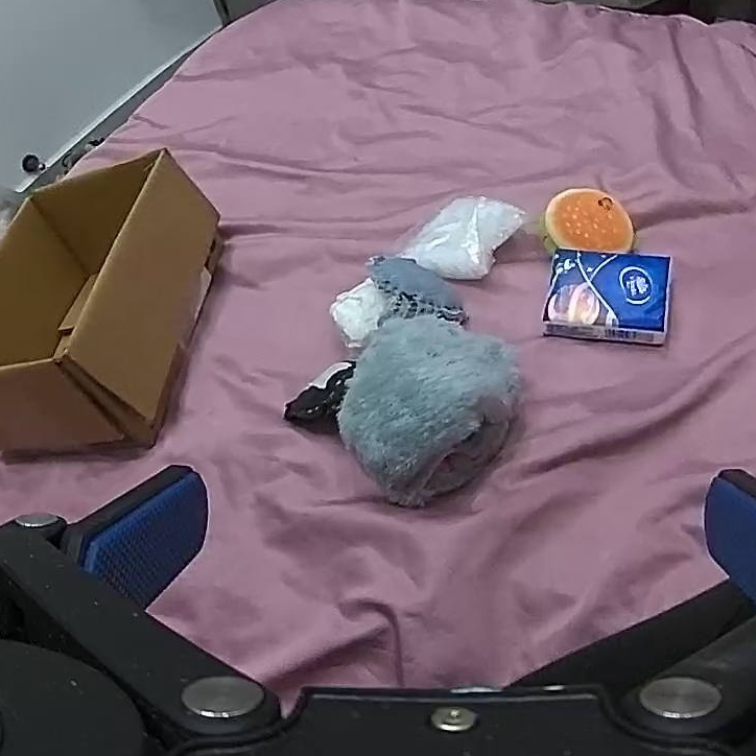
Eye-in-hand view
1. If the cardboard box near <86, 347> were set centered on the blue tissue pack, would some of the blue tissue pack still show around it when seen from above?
no
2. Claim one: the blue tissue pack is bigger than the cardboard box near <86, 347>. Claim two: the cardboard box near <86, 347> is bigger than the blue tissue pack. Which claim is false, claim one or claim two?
claim one
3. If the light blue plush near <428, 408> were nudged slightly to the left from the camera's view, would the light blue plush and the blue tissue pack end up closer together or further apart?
further apart
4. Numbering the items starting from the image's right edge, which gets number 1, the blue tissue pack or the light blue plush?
the blue tissue pack
